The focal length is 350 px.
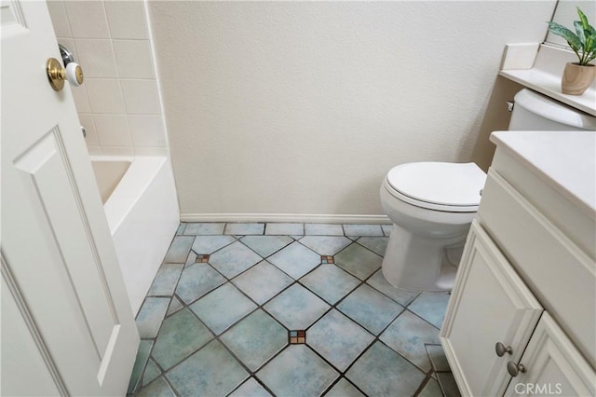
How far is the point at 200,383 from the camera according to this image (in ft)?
3.71

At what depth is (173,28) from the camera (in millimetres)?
1473

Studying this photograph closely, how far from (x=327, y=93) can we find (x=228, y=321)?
1.07 metres

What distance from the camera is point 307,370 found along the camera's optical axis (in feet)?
3.87

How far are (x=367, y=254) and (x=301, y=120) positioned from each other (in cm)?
73

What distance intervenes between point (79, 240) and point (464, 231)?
1207mm

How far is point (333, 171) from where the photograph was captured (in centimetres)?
181

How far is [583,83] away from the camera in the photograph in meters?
1.25

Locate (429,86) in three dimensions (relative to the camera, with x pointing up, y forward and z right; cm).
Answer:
(51, 161, 60)

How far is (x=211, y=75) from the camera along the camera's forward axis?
1.56m

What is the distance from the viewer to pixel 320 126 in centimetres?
169

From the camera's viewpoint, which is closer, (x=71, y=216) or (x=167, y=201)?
(x=71, y=216)

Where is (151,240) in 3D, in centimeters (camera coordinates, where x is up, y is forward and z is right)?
(-18, 152, -64)

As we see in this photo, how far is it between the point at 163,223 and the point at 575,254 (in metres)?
1.55

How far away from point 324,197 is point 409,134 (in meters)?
0.53

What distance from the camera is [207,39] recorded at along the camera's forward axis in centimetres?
149

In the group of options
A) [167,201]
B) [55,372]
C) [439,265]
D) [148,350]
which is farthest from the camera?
[167,201]

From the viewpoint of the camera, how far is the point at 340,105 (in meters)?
1.64

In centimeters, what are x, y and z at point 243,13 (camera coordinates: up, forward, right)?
(76, 145, -22)

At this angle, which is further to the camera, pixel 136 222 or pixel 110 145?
pixel 110 145

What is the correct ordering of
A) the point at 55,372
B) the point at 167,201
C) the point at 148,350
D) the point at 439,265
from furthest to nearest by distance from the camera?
the point at 167,201
the point at 439,265
the point at 148,350
the point at 55,372

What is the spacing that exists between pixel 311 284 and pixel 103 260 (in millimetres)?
868

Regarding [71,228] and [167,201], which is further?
[167,201]
